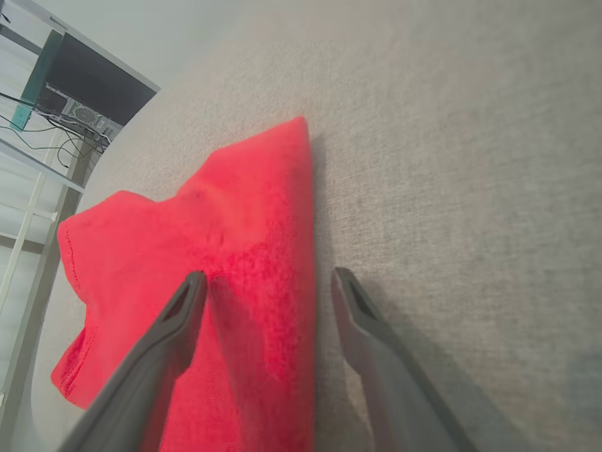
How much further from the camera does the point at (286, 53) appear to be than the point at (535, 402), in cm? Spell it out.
Thirteen centimetres.
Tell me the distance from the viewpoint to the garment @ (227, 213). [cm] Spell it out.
Fourteen centimetres.
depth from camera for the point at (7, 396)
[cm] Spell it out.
One hundred forty-four centimetres.
